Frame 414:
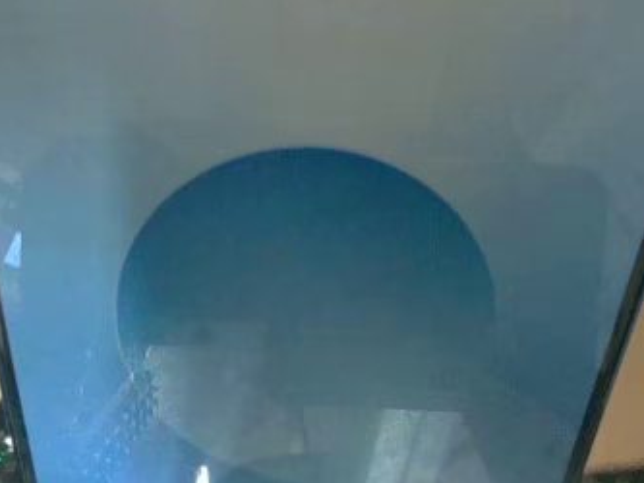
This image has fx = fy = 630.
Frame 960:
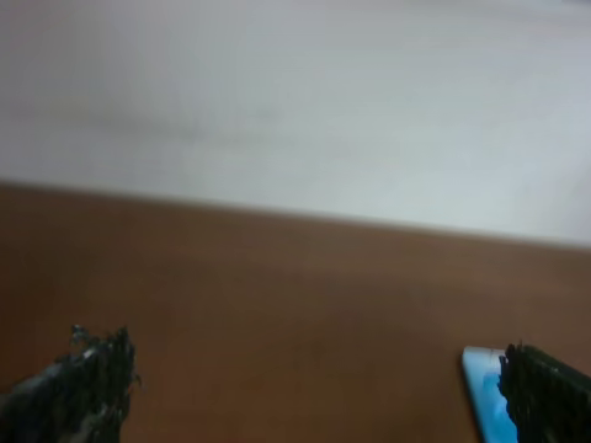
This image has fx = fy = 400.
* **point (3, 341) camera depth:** 44.8cm
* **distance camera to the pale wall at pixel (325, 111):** 60.9cm
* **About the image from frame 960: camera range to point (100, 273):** 54.7cm
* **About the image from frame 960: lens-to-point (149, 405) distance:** 39.8cm
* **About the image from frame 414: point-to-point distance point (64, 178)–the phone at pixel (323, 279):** 3.1cm
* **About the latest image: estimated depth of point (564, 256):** 68.4cm
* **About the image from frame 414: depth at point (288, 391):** 7.9cm
